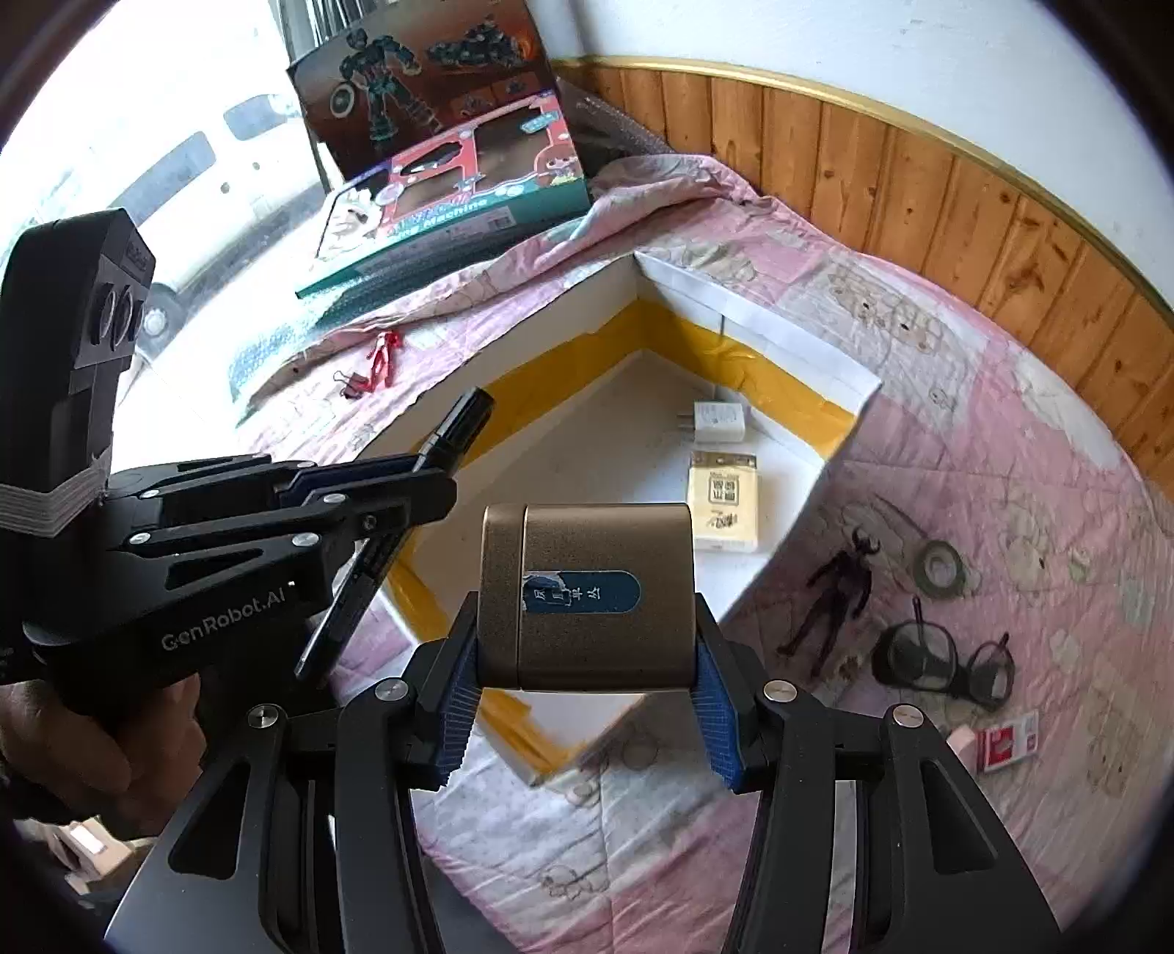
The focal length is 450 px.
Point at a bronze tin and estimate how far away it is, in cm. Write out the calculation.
Pixel: (588, 595)
Edge pixels: (479, 599), (694, 597)
Size in pixels = sqrt((694 - 479)^2 + (599 - 597)^2) = 215 px
Real size ≈ 5.0 cm
Distance = focal length * real size / size in pixels = 450 * 5.0 / 215 = 10.5 cm
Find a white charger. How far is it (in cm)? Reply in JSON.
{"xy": [716, 423], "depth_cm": 35.7}
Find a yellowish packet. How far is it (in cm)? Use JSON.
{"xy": [723, 511], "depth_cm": 31.4}
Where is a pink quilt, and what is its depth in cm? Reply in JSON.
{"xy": [954, 456], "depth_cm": 31.6}
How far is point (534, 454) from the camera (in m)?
0.392
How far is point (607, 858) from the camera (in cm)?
23.2
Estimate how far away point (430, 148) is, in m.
0.594
